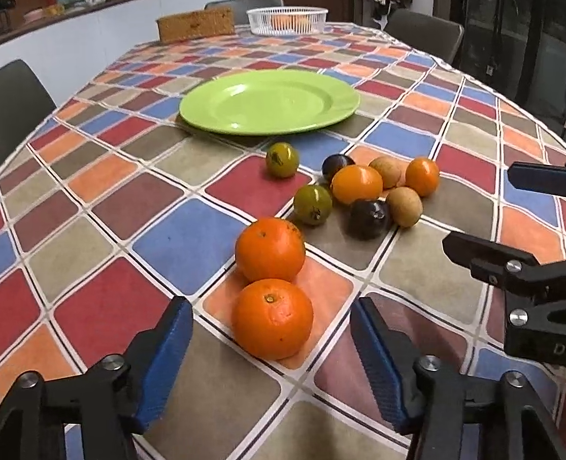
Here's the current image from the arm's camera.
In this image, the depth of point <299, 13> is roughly 730 millimeters.
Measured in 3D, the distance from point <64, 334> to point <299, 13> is 909 millimeters.
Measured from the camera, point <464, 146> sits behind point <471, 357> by 166 millimeters.
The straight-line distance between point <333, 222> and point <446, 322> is 105 millimeters.
